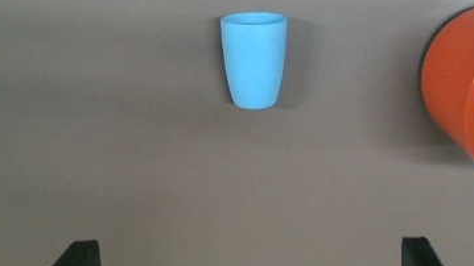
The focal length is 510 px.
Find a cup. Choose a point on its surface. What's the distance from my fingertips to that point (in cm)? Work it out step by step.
Where the fingertips would meet: at (252, 246), depth ≈ 16.4 cm
Cup: at (251, 36), depth ≈ 58.0 cm
Forward = object depth - fingertip depth = 58.0 - 16.4 = 41.6 cm
Right of the fingertips ≈ -2.8 cm
Down from the fingertips ≈ -8.8 cm
Total distance = √(forward² + right² + down²) = √(41.6² + (-2.8)² + (-8.8)²) = 42.6 cm
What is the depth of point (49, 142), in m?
0.679
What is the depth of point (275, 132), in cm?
67.2
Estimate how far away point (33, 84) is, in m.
0.664
